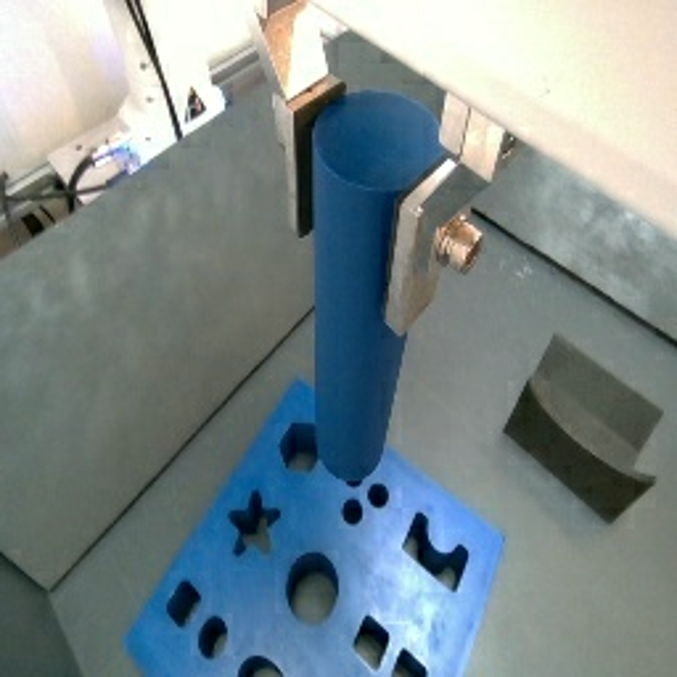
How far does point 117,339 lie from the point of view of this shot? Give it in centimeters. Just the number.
41.4

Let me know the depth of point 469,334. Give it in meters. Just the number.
0.527

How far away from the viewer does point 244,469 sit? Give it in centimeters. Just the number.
38.8

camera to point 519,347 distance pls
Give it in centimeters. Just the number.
51.6

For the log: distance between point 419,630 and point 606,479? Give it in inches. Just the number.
8.4

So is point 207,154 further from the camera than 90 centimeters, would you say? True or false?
False

